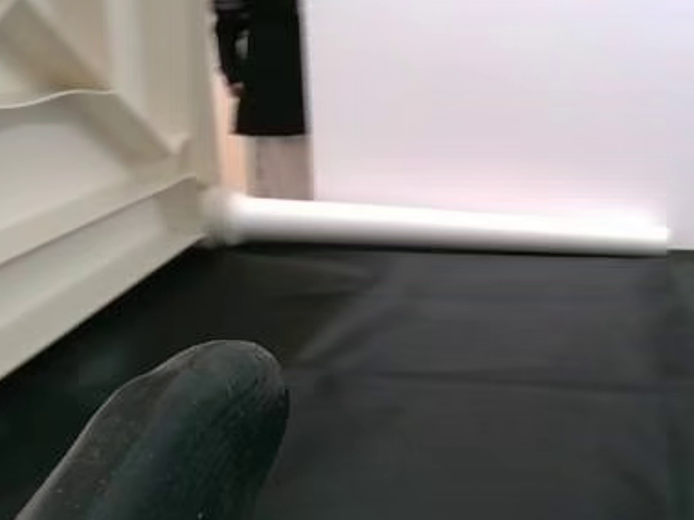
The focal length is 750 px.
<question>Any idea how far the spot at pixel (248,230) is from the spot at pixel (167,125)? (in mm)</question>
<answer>approximately 131 mm</answer>
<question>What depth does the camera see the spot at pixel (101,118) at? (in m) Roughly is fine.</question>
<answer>approximately 0.45 m</answer>
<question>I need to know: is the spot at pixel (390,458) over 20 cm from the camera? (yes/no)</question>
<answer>yes</answer>
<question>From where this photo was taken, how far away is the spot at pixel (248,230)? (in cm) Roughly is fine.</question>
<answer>approximately 65 cm</answer>
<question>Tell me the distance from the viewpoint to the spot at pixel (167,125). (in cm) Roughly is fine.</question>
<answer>approximately 55 cm</answer>
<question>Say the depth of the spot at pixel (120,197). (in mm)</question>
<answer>approximately 475 mm</answer>
